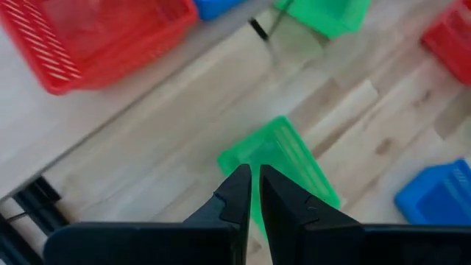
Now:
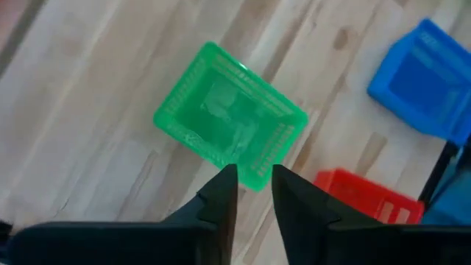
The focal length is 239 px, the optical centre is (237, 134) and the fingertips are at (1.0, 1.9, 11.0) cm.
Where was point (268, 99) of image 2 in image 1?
[308, 171]
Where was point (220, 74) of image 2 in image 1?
[277, 140]
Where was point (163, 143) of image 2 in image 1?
[208, 177]
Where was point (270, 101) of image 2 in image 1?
[309, 173]
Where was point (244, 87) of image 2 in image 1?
[292, 155]
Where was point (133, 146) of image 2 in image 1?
[182, 172]
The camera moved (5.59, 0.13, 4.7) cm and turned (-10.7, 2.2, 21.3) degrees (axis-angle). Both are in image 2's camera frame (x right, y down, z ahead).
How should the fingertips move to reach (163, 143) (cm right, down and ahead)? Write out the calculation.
Match in image 1: (208, 177)
Lens distortion: small
Without the rotation = (208, 177) rotated by (10.7, -2.2, -21.3) degrees = (209, 142)
Shift in x = 209 − 163 = 46 px
Pixels from centre = 209 − 237 = -28 px
Depth = (focal length × move right − pixels from centre × move ahead) ÷ shift = (239 × 5.59 − (-28) × 4.7) ÷ 46 = (1336.01 − (-131.6)) ÷ 46 = 1467.61 ÷ 46 = 31.9 cm
Right of the camera = (x − centre x) × depth ÷ focal length = (163 − 237) × 31.9 ÷ 239 = -9.9 cm
Down from the camera = (y − centre y) × depth ÷ focal length = (143 − 134) × 31.9 ÷ 239 = 1.2 cm
From the fingertips = (right, down, depth) − fingertips = (-9.9, 1.2, 31.9) − (1.0, 1.9, 11.0) = (-10.9, -0.7, 20.9) cm
Would closing now pinch that exact spot? no
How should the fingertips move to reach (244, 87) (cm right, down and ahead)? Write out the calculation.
Match in image 1: (292, 155)
Lens distortion: small
Without the rotation = (292, 155) rotated by (10.7, -2.2, -21.3) degrees = (279, 91)
Shift in x = 279 − 244 = 35 px
Pixels from centre = 279 − 237 = 42 px
Depth = (focal length × move right − pixels from centre × move ahead) ÷ shift = (239 × 5.59 − 42 × 4.7) ÷ 35 = (1336.01 − 197.4) ÷ 35 = 1138.61 ÷ 35 = 32.5 cm
Right of the camera = (x − centre x) × depth ÷ focal length = (244 − 237) × 32.5 ÷ 239 = 1.0 cm
Down from the camera = (y − centre y) × depth ÷ focal length = (87 − 134) × 32.5 ÷ 239 = -6.4 cm
From the fingertips = (right, down, depth) − fingertips = (1.0, -6.4, 32.5) − (1.0, 1.9, 11.0) = (0.0, -8.3, 21.5) cm
Would closing now pinch that exact spot? no
